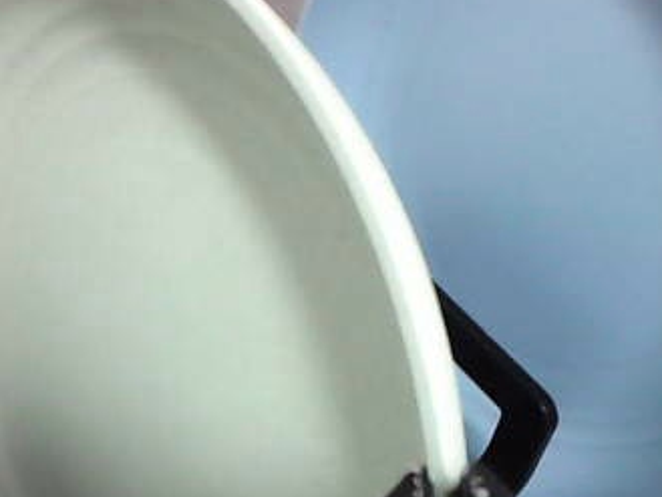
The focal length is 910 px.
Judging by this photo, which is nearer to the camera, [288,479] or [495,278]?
[288,479]

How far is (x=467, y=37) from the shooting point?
0.301 meters

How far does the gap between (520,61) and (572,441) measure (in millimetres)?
121

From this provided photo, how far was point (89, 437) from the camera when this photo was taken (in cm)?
20.5

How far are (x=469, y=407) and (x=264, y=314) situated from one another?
14.5 centimetres

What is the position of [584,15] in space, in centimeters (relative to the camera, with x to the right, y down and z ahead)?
(7.4, -6.8, 26.6)

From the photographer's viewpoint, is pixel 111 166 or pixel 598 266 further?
pixel 598 266

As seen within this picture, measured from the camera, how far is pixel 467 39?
301 mm

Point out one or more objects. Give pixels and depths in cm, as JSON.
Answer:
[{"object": "green plate", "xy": [111, 333], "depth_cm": 19.4}]

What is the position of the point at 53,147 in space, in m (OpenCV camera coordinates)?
(-0.055, -0.020, 0.196)

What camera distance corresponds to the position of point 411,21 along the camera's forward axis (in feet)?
1.029

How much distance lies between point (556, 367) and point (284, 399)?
147 millimetres

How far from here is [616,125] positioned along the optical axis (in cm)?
26.3

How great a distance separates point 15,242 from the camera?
0.214 meters

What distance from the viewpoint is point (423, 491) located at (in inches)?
4.61

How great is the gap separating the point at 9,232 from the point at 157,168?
2.27 inches

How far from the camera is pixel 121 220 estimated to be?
18.5 centimetres

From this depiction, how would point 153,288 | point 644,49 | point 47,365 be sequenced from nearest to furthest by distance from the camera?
point 153,288
point 47,365
point 644,49
